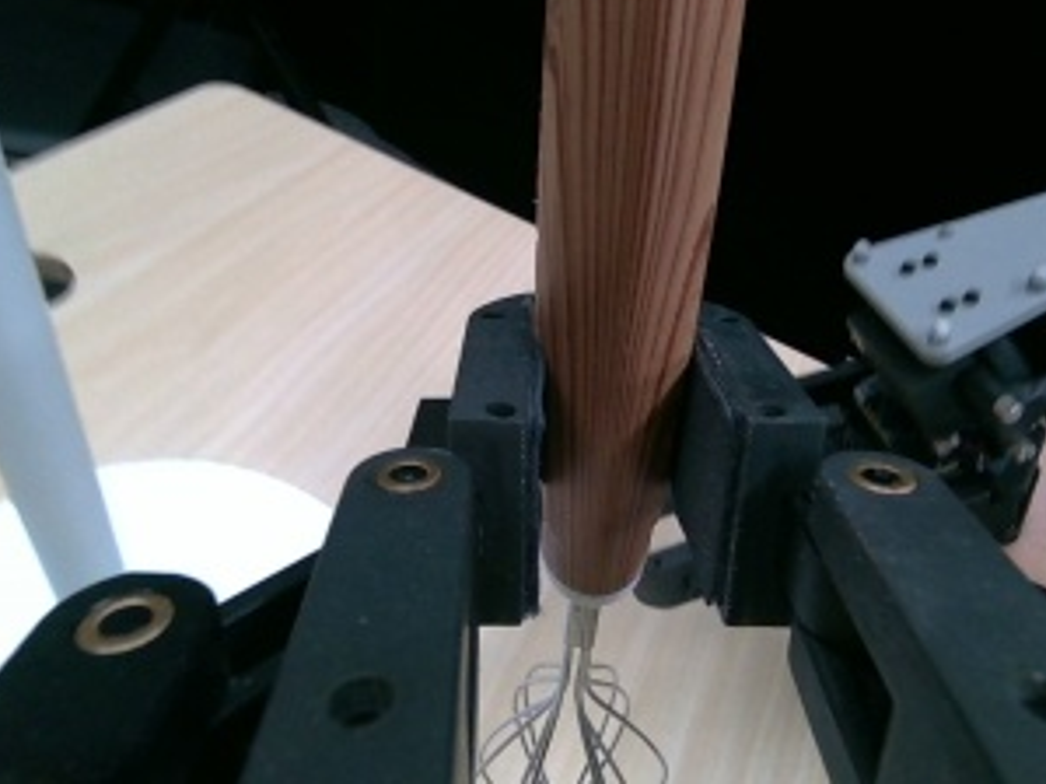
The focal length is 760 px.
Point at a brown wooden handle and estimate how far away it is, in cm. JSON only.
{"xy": [645, 1], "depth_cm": 7.2}
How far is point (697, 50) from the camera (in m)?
0.07
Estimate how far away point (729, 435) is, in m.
0.08
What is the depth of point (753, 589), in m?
0.09
